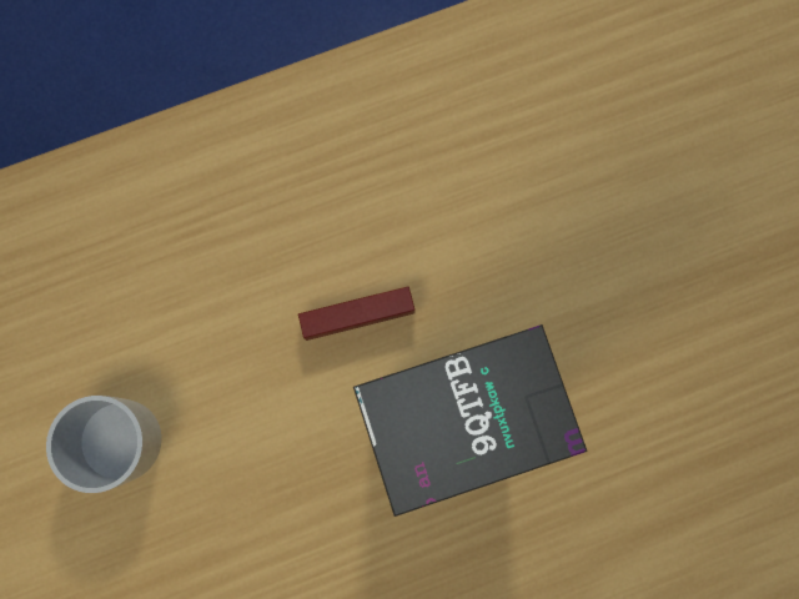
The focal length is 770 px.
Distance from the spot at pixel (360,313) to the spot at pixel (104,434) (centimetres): 20.0 centimeters
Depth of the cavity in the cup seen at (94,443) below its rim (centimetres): 4.4 centimeters
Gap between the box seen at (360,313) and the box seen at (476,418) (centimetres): 4.6 centimeters
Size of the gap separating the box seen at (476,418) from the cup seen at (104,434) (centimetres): 14.9 centimeters
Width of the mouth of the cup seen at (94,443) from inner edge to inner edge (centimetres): 5.6 centimeters
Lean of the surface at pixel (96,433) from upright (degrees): 90 deg
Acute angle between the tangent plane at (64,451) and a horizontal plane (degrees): 88 deg
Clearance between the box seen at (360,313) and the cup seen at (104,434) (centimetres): 11.8 centimeters
